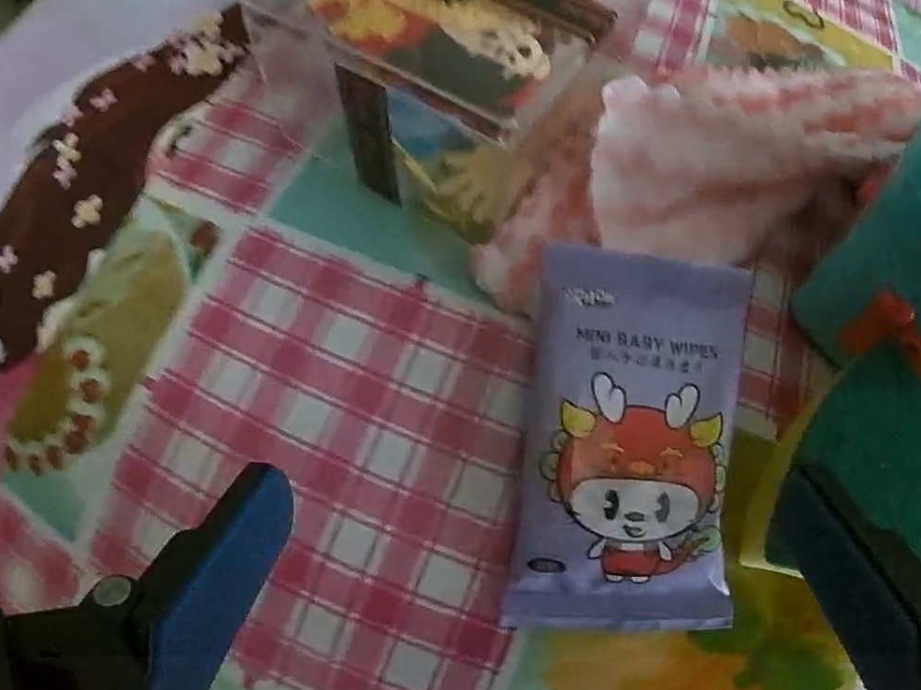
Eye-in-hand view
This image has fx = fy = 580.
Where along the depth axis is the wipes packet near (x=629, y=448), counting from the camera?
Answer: 14.2 centimeters.
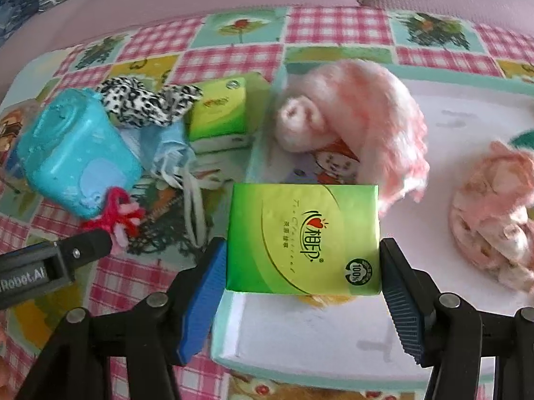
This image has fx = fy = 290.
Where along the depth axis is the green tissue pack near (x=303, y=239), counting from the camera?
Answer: 11.1 centimeters.
